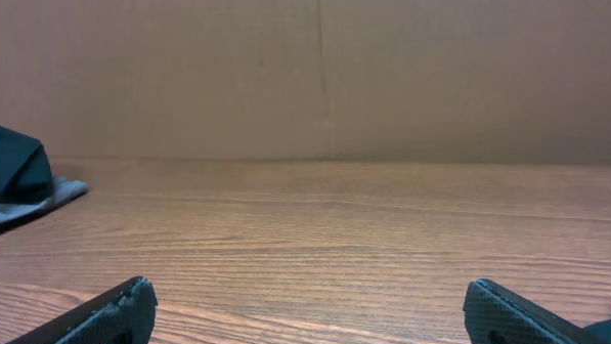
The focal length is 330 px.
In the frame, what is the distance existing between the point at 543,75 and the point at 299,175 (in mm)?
418

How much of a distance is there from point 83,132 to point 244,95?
403 mm

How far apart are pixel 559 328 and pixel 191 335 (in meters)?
0.313

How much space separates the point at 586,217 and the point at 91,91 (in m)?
0.855

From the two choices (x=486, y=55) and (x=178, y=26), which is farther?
(x=178, y=26)

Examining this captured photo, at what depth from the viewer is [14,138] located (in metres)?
0.571

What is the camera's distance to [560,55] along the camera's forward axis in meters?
0.479

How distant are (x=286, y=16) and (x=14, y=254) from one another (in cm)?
51.1

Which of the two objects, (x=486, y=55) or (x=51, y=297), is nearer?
(x=51, y=297)

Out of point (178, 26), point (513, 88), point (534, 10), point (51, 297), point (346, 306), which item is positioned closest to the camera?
point (346, 306)

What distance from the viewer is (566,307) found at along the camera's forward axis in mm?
297

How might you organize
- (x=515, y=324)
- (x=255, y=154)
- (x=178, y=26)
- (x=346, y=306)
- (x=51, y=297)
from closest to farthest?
(x=515, y=324) → (x=346, y=306) → (x=51, y=297) → (x=178, y=26) → (x=255, y=154)

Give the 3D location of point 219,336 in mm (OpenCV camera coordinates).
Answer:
(-79, 151, 304)

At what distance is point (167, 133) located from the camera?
684 millimetres

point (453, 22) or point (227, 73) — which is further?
point (227, 73)

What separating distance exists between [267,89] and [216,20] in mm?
135

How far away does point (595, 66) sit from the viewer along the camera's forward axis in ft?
1.565

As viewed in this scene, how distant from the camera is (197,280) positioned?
0.375 m

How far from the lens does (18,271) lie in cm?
41.5

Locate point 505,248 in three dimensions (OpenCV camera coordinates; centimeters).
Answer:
(23.0, 8.8, 37.7)

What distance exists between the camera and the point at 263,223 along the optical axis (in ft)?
1.533

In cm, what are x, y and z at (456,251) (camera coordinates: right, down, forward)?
(17.6, 9.2, 38.1)

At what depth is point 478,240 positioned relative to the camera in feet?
1.295
